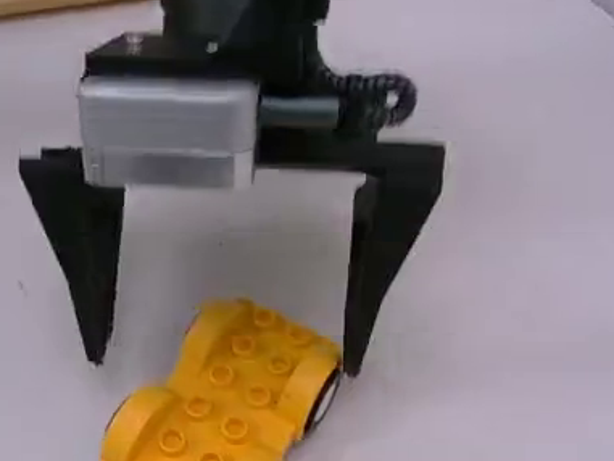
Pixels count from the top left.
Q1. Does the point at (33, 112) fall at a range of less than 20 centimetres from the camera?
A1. no

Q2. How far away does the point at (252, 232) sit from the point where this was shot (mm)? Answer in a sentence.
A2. The camera sees the point at (252, 232) at a depth of 318 millimetres.

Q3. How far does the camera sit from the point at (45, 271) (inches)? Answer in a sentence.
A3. The depth of the point at (45, 271) is 11.2 inches.

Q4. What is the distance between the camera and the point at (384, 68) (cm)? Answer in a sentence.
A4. From where the picture was taken, the point at (384, 68) is about 43.6 centimetres away.

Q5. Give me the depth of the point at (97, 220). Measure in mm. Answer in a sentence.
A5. The distance between the lens and the point at (97, 220) is 216 millimetres.

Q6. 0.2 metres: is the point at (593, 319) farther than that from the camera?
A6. yes

